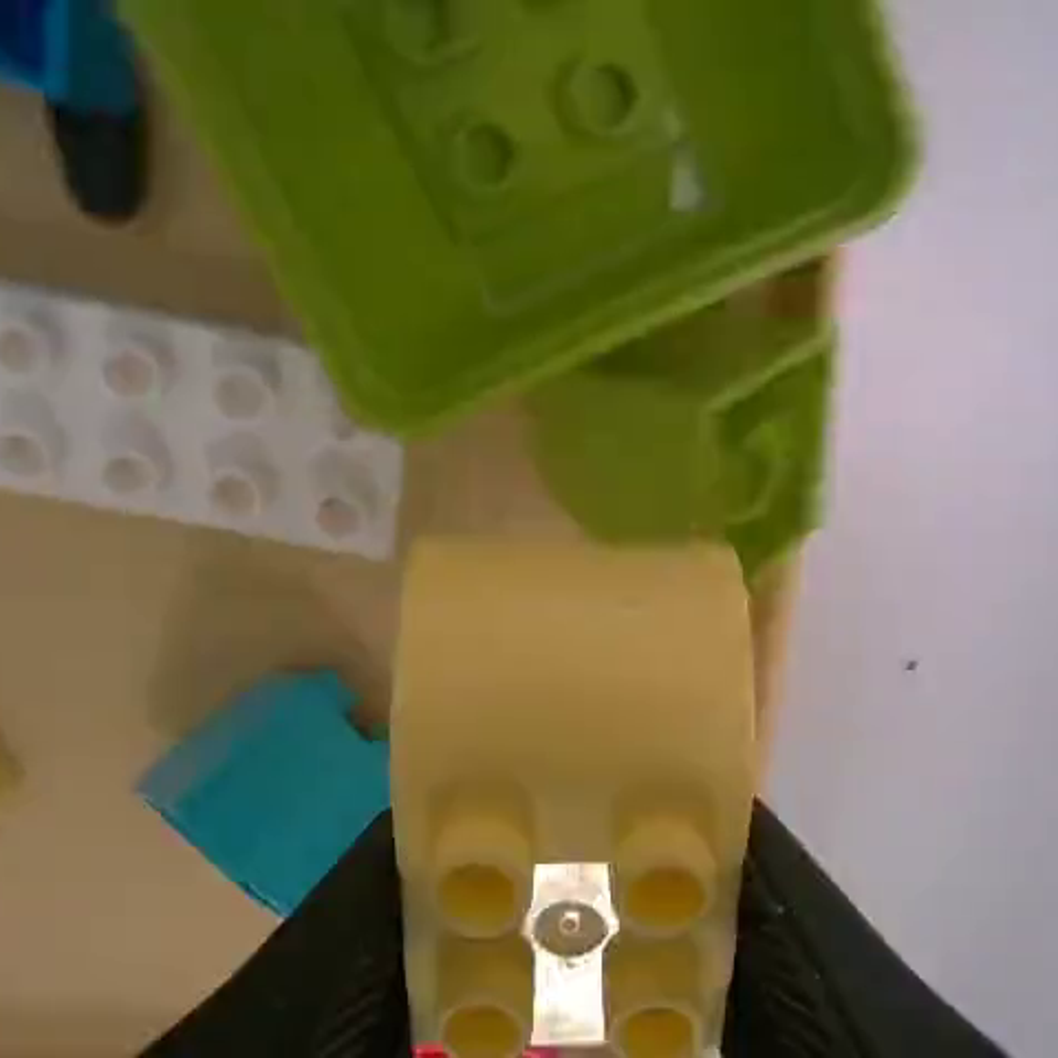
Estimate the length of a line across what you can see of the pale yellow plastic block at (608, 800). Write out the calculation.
True size ≈ 3.1 cm
Opposite edges: (393, 800), (750, 800)
Size in the image = 750 - 393 = 357 px
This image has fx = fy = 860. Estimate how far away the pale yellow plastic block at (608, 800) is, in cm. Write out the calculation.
Depth = focal length × true size / size in the image = 860 × 3.1 / 357 = 7.5 cm
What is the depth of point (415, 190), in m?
0.101
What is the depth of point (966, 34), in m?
0.124
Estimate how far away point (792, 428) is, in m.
0.130
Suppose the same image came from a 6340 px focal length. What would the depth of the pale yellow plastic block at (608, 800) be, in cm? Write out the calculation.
Depth = focal length × true size / size in the image = 6340 × 3.1 / 357 = 55.1 cm
